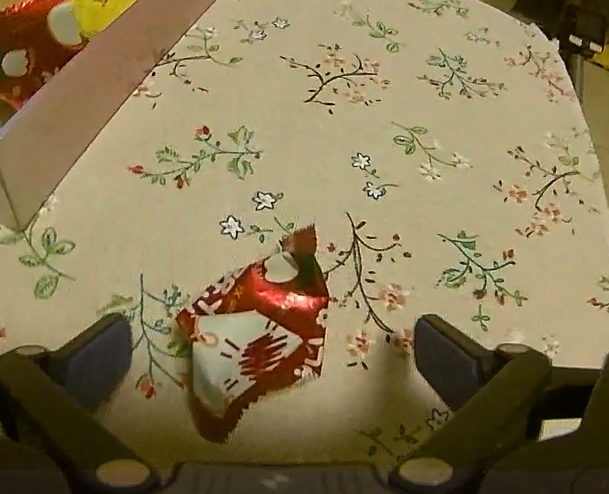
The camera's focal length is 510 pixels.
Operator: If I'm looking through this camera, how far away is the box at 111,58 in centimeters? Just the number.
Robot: 17.8
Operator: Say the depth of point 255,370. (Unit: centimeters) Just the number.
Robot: 12.7
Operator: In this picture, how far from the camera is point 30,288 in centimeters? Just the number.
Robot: 15.6
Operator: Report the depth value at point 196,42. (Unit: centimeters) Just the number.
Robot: 24.1
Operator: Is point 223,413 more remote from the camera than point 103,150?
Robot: no
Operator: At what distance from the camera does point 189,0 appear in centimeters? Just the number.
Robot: 22.7
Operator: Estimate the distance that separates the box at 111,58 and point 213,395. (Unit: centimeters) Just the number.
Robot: 13.1
